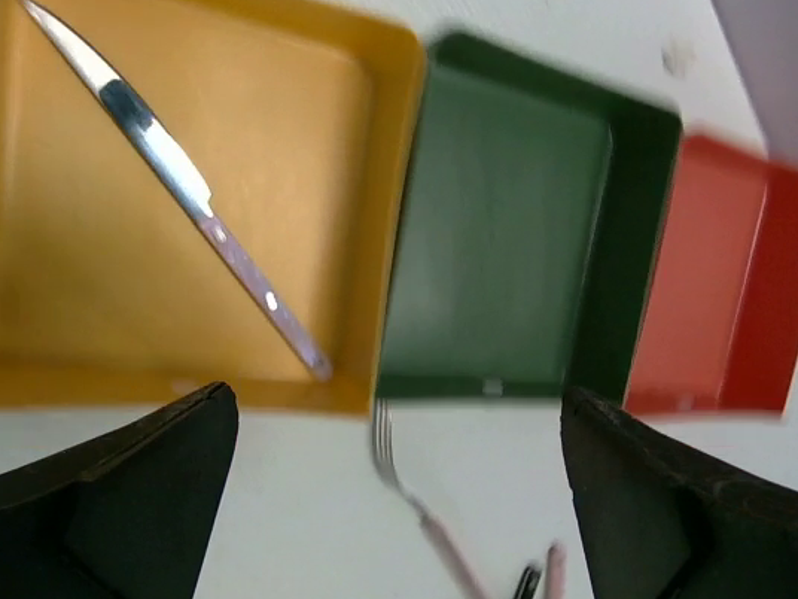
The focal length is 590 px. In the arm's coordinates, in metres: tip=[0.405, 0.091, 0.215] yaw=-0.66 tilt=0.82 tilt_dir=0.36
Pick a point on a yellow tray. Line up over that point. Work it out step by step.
Yellow tray: pixel (99, 300)
Where the gripper would land: (230, 295)
Error right in the image ~ -0.065 m
Error up in the image ~ 0.002 m
Image right, in the arm's axes = (cos(yaw), sin(yaw)) = (cos(-0.66), sin(-0.66)) = (0.790, -0.613)
Image up, in the arm's axes = (-sin(yaw), cos(yaw)) = (0.613, 0.790)
Move = error right * image right + error up * image up = -0.065 * (0.790, -0.613) + 0.002 * (0.613, 0.790) = (-0.050, 0.041) m
New position = tip + move = (0.405, 0.091) + (-0.050, 0.041) = (0.355, 0.132) m
Length of the move = sqrt((-0.050)**2 + 0.041**2) = 0.065 m
Lined up before the move (within 0.02 m)? 0.065 >= 0.02, so no
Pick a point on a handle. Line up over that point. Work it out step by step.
Handle: pixel (433, 528)
Where the gripper would land: (230, 295)
Error right in the image ~ 0.132 m
Error up in the image ~ -0.178 m
Image right, in the arm's axes = (cos(yaw), sin(yaw)) = (cos(-0.66), sin(-0.66)) = (0.790, -0.613)
Image up, in the arm's axes = (-sin(yaw), cos(yaw)) = (0.613, 0.790)
Move = error right * image right + error up * image up = 0.132 * (0.790, -0.613) + (-0.178) * (0.613, 0.790) = (-0.005, -0.222) m
New position = tip + move = (0.405, 0.091) + (-0.005, -0.222) = (0.400, -0.131) m
Length of the move = sqrt((-0.005)**2 + (-0.222)**2) = 0.222 m
Lined up before the move (within 0.02 m)? 0.222 >= 0.02, so no
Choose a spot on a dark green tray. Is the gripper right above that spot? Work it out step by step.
Dark green tray: pixel (539, 184)
Where the gripper would land: (230, 295)
Error right in the image ~ 0.208 m
Error up in the image ~ 0.064 m
Image right, in the arm's axes = (cos(yaw), sin(yaw)) = (cos(-0.66), sin(-0.66)) = (0.790, -0.613)
Image up, in the arm's axes = (-sin(yaw), cos(yaw)) = (0.613, 0.790)
Move = error right * image right + error up * image up = 0.208 * (0.790, -0.613) + 0.064 * (0.613, 0.790) = (0.204, -0.077) m
New position = tip + move = (0.405, 0.091) + (0.204, -0.077) = (0.609, 0.014) m
Length of the move = sqrt(0.204**2 + (-0.077)**2) = 0.218 m
Lined up (within 0.02 m)? 0.218 >= 0.02, so no
